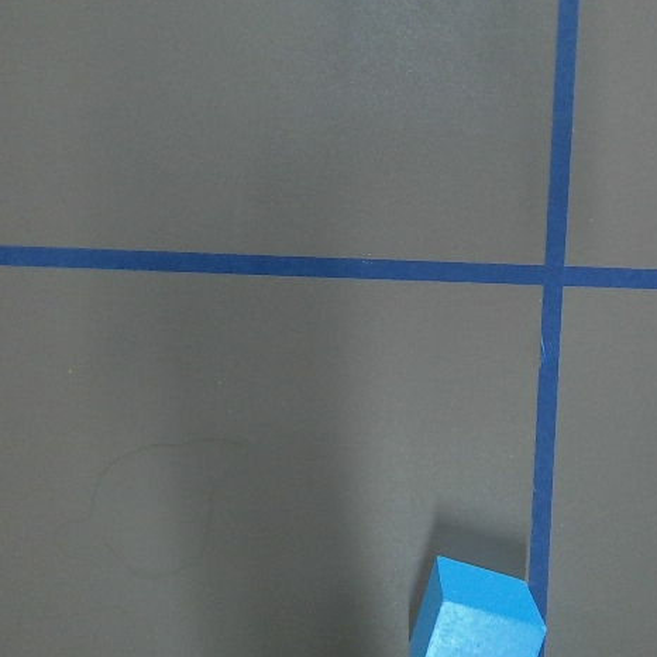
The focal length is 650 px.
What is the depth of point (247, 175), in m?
0.33
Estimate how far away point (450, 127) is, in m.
0.33
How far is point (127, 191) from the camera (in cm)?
32.8
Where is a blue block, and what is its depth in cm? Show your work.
Location: (480, 621)
Edge pixels: (420, 611), (540, 645)
Size in the image = sqrt((540 - 420)^2 + (645 - 611)^2) = 125 px
Actual size: about 5.9 cm
Distance from the camera = focal length * actual size / size in the image = 650 * 5.9 / 125 = 30.7 cm
